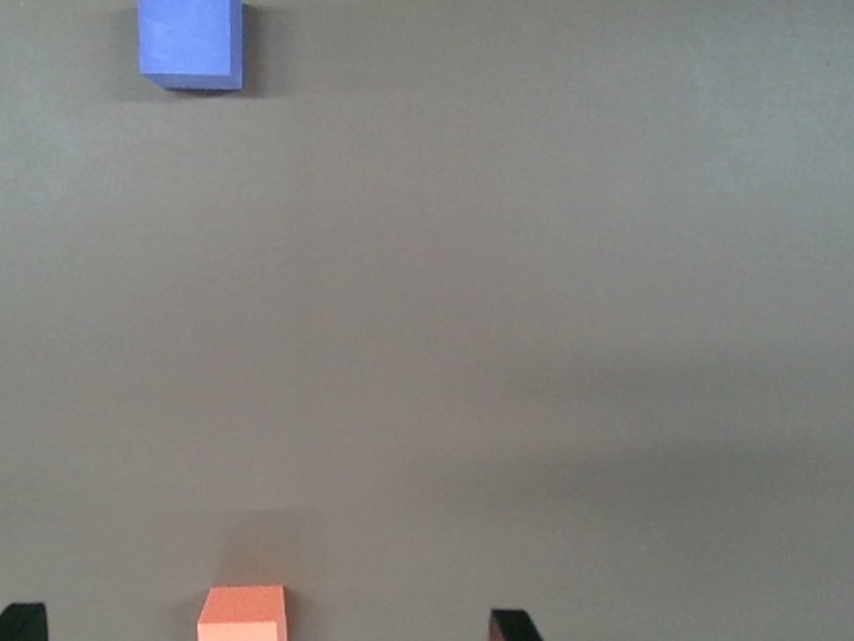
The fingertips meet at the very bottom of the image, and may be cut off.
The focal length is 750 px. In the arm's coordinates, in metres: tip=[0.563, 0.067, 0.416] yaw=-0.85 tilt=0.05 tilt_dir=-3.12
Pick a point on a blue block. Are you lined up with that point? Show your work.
Blue block: pixel (188, 12)
Going straight down, the gripper lands at: (323, 342)
Error right in the image ≈ -0.082 m
Error up in the image ≈ 0.223 m
Image right, in the arm's axes = (cos(yaw), sin(yaw)) = (cos(-0.85), sin(-0.85)) = (0.660, -0.751)
Image up, in the arm's axes = (-sin(yaw), cos(yaw)) = (0.751, 0.660)
Move = error right × image right + error up × image up = -0.082 × (0.660, -0.751) + 0.223 × (0.751, 0.660) = (0.113, 0.209) m
Goal = tip + move = (0.563, 0.067) + (0.113, 0.209) = (0.676, 0.276) m
Length of the move = √(0.113² + 0.209²) = 0.238 m
Lined up (within 0.02 m)? 0.238 ≥ 0.02, so no
